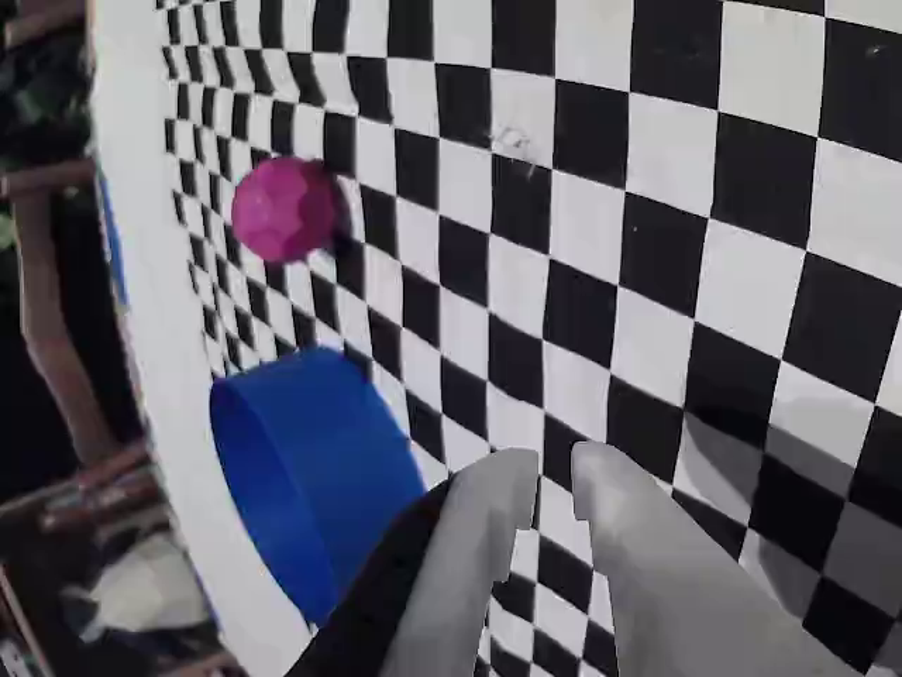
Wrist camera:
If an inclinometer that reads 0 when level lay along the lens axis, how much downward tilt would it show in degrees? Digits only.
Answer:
33
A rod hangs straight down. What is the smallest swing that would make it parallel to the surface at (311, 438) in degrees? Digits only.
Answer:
1
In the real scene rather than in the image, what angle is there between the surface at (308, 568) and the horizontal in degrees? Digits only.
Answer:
89
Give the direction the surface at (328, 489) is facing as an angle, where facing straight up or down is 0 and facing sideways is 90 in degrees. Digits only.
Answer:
89
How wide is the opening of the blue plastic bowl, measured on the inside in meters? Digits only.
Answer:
0.10
